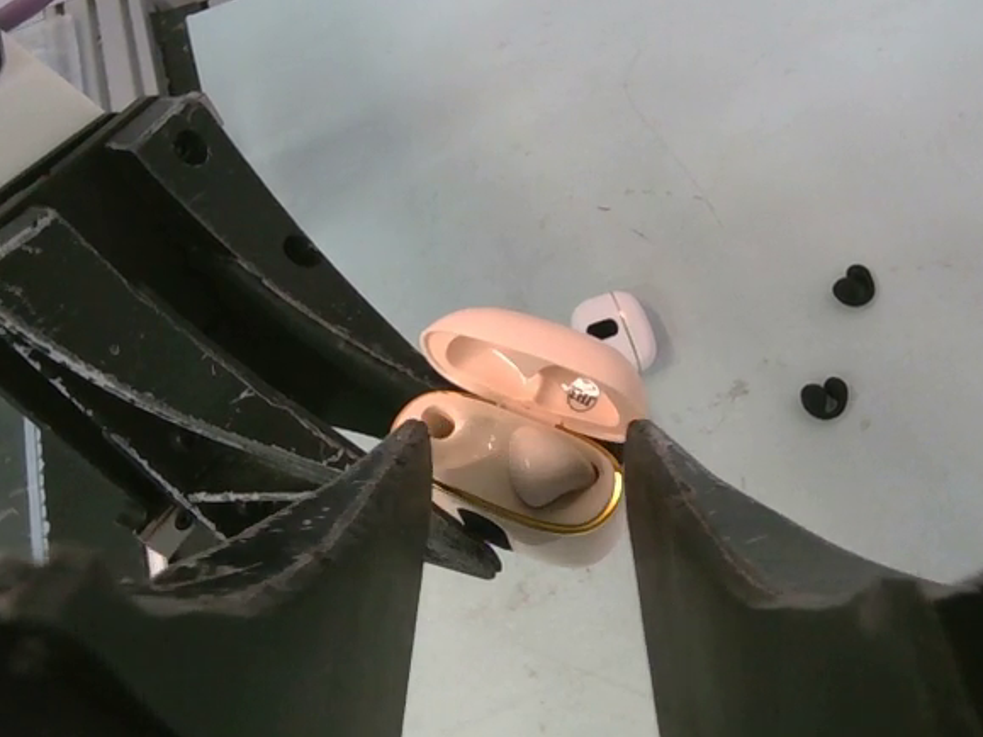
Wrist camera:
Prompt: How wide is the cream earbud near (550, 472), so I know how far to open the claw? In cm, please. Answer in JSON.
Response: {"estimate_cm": 1.4}

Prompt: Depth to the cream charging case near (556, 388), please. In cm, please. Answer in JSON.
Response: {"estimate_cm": 15.1}

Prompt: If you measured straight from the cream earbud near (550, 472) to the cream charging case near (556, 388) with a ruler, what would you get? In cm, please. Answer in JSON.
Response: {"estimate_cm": 1.7}

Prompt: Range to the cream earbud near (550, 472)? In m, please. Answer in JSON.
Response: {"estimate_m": 0.147}

